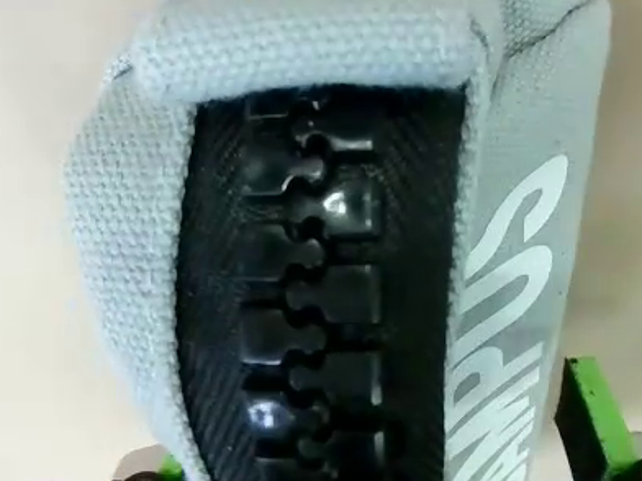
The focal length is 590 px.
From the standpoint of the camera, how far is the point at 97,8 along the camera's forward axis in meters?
0.11

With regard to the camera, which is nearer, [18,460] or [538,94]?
[538,94]

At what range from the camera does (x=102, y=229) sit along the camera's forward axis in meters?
0.07

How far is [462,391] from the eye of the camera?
128mm

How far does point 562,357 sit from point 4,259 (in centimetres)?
17.8

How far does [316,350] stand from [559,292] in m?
0.08

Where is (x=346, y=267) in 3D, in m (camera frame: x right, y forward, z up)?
(0.003, 0.062, -0.003)

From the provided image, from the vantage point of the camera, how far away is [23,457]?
280 mm

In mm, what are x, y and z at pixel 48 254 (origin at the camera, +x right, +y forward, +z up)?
(-82, 166, -4)

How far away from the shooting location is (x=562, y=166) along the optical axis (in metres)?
0.10

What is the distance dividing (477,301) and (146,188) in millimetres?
69

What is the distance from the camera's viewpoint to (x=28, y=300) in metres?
0.18

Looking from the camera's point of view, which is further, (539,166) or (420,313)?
(539,166)

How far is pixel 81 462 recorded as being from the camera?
0.27 meters

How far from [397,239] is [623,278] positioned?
118 mm

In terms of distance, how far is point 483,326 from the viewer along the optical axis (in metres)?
0.12

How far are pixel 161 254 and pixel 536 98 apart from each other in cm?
5.7

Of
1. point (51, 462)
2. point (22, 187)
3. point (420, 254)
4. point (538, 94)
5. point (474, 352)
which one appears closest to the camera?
point (420, 254)

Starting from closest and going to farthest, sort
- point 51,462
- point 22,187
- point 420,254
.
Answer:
point 420,254 < point 22,187 < point 51,462

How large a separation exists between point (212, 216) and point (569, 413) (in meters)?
0.11

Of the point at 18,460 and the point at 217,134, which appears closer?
the point at 217,134

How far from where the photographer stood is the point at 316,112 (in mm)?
60

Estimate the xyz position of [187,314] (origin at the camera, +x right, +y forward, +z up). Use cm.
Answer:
(-1.5, 6.7, -0.8)
